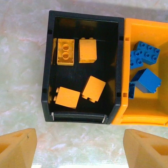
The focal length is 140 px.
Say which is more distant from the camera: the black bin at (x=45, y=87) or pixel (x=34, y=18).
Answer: Of the black bin at (x=45, y=87) and pixel (x=34, y=18), the one farther from the camera is pixel (x=34, y=18).
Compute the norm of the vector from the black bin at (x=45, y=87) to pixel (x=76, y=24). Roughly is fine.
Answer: The distance of the black bin at (x=45, y=87) from pixel (x=76, y=24) is about 5 in.
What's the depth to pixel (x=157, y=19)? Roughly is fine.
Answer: The distance between the lens and pixel (x=157, y=19) is 12 in.
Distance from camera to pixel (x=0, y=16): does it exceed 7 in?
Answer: Yes.
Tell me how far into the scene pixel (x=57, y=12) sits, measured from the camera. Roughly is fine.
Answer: The distance between the lens and pixel (x=57, y=12) is 8 in.
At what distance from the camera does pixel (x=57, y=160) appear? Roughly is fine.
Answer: The photo places pixel (x=57, y=160) at a depth of 11 in.
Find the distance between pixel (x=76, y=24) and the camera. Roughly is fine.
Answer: The depth of pixel (x=76, y=24) is 9 in.
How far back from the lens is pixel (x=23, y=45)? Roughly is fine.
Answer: The distance from the camera to pixel (x=23, y=45) is 11 in.
